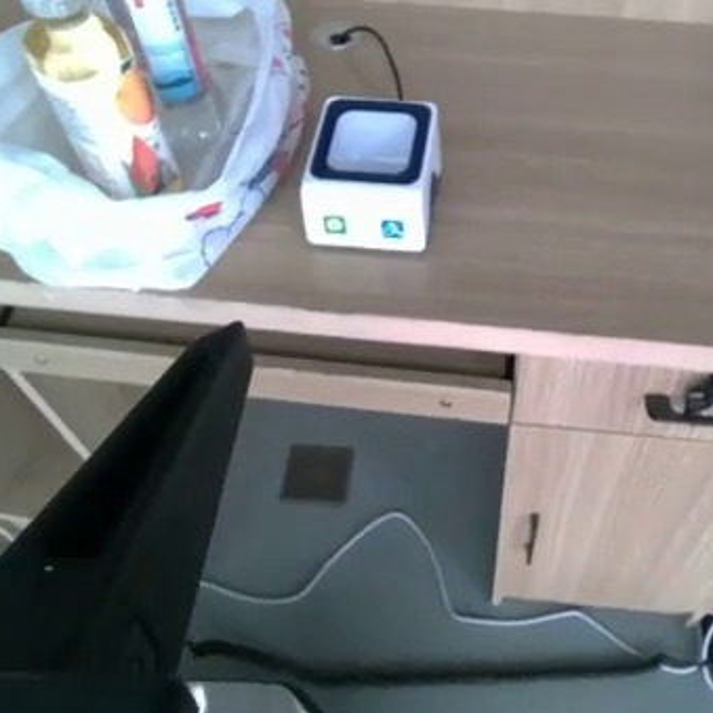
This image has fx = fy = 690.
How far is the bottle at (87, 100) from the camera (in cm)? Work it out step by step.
Real span ≈ 7.0 cm
Edge pixels: (57, 116), (142, 73)
Span in the image = √((142 − 57)² + (116 − 73)²) = 95 px
Depth = focal length × real span ÷ span in the image = 690 × 7.0 ÷ 95 = 50.8 cm
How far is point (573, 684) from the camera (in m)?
1.064
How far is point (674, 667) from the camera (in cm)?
107.9
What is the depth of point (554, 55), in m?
0.715
